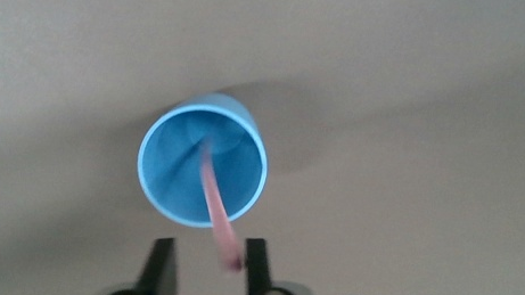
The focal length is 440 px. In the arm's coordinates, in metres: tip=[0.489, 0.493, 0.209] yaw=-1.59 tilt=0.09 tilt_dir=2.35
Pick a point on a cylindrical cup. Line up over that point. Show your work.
Cylindrical cup: at (169, 196)
Spot straight below the gripper: (239, 128)
Gap right in the image ≈ -0.043 m
Gap up in the image ≈ -0.029 m
Image right, in the arm's axes = (cos(yaw), sin(yaw)) = (cos(-1.59), sin(-1.59)) = (-0.019, -1.000)
Image up, in the arm's axes = (-sin(yaw), cos(yaw)) = (1.000, -0.019)
Move = gap right · image right + gap up · image up = -0.043 · (-0.019, -1.000) + (-0.029) · (1.000, -0.019) = (-0.028, 0.044) m
Goal = tip + move = (0.489, 0.493) + (-0.028, 0.044) = (0.461, 0.537) m
Length of the move = √((-0.028)² + 0.044²) = 0.052 m
Lined up to begin with (within 0.02 m)? 0.052 ≥ 0.02, so no
